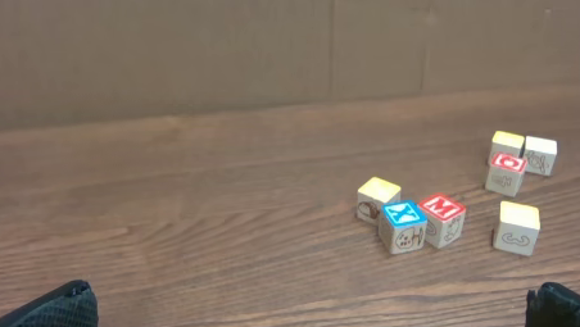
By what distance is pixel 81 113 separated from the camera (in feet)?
2.005

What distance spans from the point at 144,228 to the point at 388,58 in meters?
0.424

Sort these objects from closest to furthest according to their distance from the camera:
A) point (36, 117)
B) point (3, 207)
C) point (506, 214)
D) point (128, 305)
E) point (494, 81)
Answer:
point (128, 305) → point (506, 214) → point (3, 207) → point (36, 117) → point (494, 81)

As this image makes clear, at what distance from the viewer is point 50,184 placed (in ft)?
1.524

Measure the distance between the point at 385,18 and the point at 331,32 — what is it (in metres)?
0.081

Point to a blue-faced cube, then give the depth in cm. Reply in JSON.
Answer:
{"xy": [406, 223], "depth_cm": 33.5}

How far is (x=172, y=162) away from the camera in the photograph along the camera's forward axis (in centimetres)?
49.3

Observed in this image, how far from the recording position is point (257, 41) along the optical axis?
1.923 ft

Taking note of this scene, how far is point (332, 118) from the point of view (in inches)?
22.97

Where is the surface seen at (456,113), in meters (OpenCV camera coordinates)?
(0.237, -0.071, 0.582)

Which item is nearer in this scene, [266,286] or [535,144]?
[266,286]

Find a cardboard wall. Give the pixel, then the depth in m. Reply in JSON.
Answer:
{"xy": [282, 16], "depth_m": 0.572}

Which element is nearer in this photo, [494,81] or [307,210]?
[307,210]

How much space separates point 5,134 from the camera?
58.0 cm

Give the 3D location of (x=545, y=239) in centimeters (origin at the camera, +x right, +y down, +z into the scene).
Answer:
(22.4, 6.6, 35.3)

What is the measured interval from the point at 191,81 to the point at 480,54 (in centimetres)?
44.4

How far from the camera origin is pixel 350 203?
41.1 centimetres

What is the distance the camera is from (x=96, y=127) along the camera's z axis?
586mm

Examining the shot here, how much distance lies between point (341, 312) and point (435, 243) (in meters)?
0.107
